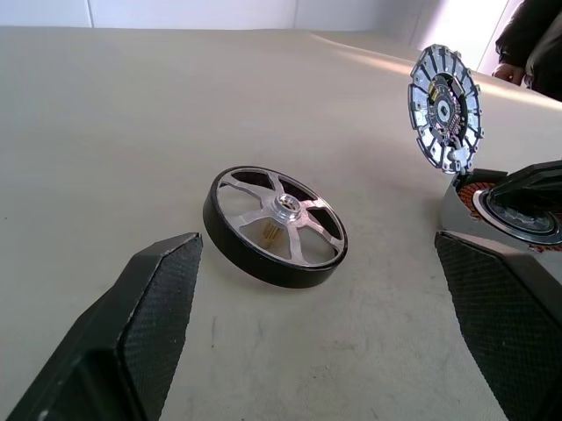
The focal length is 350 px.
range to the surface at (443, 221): 24 cm.
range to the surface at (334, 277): 19 cm.
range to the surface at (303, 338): 16 cm.
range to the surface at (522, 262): 7 cm.
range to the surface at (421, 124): 23 cm.
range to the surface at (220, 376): 14 cm.
